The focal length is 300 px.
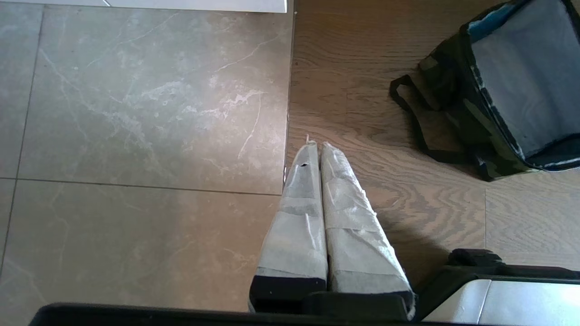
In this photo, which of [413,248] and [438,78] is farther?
[413,248]

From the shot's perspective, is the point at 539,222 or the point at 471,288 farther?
the point at 539,222

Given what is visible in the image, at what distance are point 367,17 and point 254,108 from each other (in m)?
0.340

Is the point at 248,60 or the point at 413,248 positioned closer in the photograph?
the point at 413,248

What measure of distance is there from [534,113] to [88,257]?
1014mm

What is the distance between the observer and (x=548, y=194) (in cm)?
61.8

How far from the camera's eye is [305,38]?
67.1 centimetres

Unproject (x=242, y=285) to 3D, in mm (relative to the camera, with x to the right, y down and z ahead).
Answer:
(-103, 248, 599)

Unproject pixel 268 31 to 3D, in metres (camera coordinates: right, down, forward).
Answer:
(-0.055, -0.317, 0.675)

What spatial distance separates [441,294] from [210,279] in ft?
1.423

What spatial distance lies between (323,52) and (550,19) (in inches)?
16.68

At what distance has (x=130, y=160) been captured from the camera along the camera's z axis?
64.0 centimetres

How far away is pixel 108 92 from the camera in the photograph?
66.1cm

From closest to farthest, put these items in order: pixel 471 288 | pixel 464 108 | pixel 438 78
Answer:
pixel 471 288 < pixel 464 108 < pixel 438 78

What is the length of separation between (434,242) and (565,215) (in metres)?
0.284

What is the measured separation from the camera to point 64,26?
684mm

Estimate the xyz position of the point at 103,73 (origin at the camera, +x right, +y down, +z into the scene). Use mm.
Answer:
(-440, -217, 667)

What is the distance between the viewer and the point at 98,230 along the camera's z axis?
2.048 ft

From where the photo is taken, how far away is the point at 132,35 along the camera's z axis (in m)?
0.678

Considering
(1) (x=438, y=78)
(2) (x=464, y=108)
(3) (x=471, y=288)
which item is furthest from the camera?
(1) (x=438, y=78)

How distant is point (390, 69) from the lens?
657mm

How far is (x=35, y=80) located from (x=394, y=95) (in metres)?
0.833

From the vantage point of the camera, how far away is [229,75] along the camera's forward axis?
66.3 centimetres
